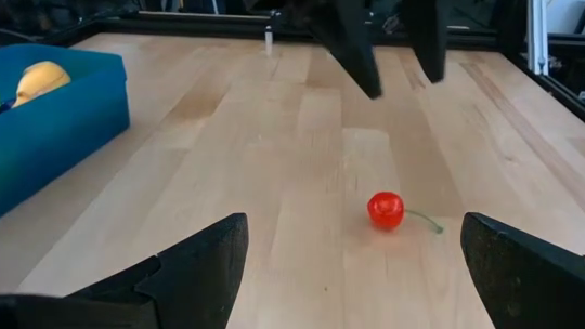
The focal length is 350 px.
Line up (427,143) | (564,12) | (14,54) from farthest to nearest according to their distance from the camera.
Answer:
(564,12) → (14,54) → (427,143)

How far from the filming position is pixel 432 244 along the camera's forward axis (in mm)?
230

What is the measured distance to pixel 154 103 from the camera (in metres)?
0.41

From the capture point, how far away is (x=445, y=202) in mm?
265

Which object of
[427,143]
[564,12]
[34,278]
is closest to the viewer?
[34,278]

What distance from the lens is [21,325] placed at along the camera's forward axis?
3.7 centimetres

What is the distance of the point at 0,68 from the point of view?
0.35 m

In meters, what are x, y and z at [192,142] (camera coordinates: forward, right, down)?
(0.340, -0.094, -0.021)

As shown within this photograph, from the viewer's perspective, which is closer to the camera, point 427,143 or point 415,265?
point 415,265

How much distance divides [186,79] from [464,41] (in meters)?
0.47

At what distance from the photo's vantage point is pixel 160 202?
10.58 inches

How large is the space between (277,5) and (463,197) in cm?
20.0

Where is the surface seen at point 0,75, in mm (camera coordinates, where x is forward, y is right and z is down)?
(355, -279, -85)

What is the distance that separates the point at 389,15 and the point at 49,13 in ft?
11.86

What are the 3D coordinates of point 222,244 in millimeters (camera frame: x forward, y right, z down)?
(87, -17, 20)

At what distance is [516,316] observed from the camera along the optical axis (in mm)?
71

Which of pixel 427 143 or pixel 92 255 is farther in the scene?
pixel 427 143

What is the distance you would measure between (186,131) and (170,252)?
294 mm

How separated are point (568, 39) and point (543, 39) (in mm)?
134

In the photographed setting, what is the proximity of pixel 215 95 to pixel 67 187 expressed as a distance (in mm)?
194

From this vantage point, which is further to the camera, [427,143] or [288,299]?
[427,143]

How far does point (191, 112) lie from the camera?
1.296 feet

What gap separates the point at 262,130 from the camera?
360 millimetres
